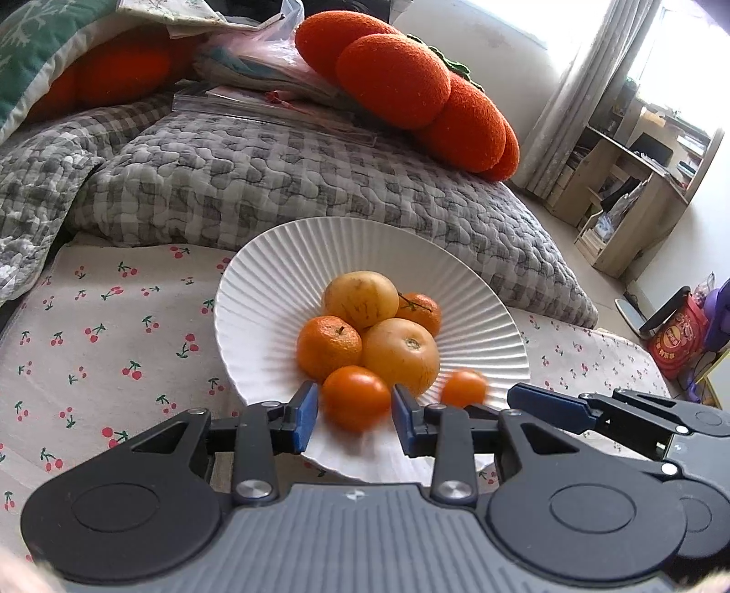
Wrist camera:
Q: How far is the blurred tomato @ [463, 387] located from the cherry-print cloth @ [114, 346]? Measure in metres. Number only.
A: 0.217
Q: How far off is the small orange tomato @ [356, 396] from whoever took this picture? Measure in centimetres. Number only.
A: 16.6
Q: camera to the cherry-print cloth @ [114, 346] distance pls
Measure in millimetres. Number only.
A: 180
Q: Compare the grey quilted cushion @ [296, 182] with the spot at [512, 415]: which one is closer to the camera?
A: spot at [512, 415]
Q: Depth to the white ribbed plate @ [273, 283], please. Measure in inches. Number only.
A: 8.6
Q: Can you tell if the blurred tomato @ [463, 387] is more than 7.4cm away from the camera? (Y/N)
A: Y.
